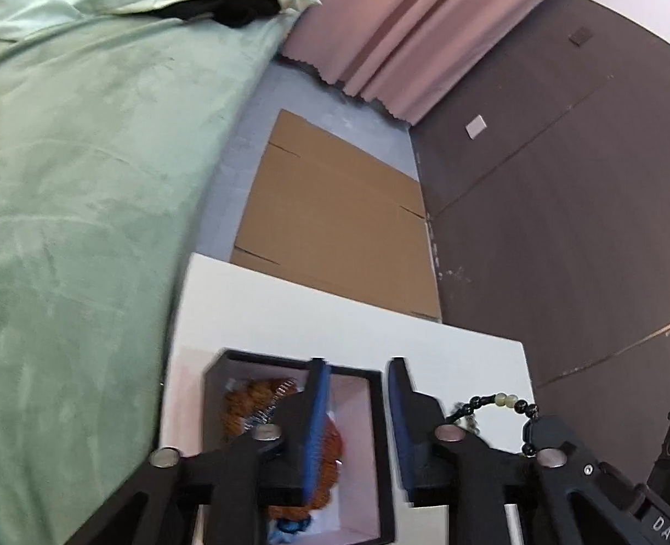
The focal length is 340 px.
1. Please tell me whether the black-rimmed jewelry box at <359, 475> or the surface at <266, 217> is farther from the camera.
the surface at <266, 217>
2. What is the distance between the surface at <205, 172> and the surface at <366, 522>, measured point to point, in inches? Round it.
13 inches
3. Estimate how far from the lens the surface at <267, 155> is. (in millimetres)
1019 millimetres
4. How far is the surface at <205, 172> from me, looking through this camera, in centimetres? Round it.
30 centimetres
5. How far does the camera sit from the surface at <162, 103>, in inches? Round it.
12 inches
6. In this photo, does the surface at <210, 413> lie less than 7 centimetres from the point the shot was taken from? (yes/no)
no
